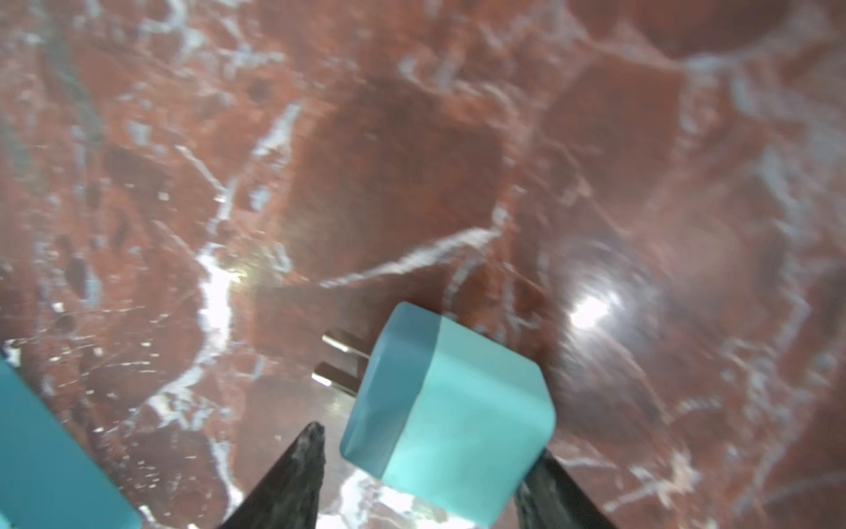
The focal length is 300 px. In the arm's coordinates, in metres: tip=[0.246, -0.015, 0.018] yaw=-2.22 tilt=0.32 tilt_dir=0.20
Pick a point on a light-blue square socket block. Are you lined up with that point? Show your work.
Light-blue square socket block: pixel (450, 425)
Spot straight below the gripper: (408, 436)
Error right in the image ≈ 0.014 m
Error up in the image ≈ 0.021 m
Image right, in the arm's axes = (cos(yaw), sin(yaw)) = (cos(-2.22), sin(-2.22)) = (-0.605, -0.797)
Image up, in the arm's axes = (-sin(yaw), cos(yaw)) = (0.797, -0.605)
Move = error right * image right + error up * image up = 0.014 * (-0.605, -0.797) + 0.021 * (0.797, -0.605) = (0.008, -0.024) m
New position = tip + move = (0.246, -0.015) + (0.008, -0.024) = (0.254, -0.039) m
Distance to move = sqrt(0.008^2 + (-0.024)^2) = 0.025 m
Lined up (within 0.02 m)? 0.025 >= 0.02, so no
